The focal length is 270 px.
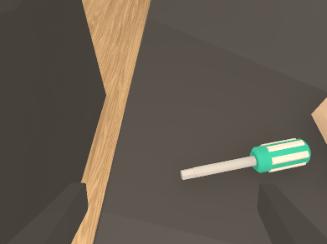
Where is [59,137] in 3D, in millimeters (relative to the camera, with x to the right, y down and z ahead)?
(-271, 41, 720)

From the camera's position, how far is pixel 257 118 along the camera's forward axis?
253 mm

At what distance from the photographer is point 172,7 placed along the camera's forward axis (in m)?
0.336

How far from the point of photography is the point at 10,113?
493 mm

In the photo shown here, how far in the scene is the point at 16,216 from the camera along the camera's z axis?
560 mm

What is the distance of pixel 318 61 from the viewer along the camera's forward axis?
11.60 inches

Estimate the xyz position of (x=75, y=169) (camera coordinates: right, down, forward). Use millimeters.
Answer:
(-278, 150, 866)

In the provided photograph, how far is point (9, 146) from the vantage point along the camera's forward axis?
0.504 metres

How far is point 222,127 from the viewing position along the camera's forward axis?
0.813 feet

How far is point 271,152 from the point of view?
21.2 cm

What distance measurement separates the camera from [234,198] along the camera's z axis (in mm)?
214
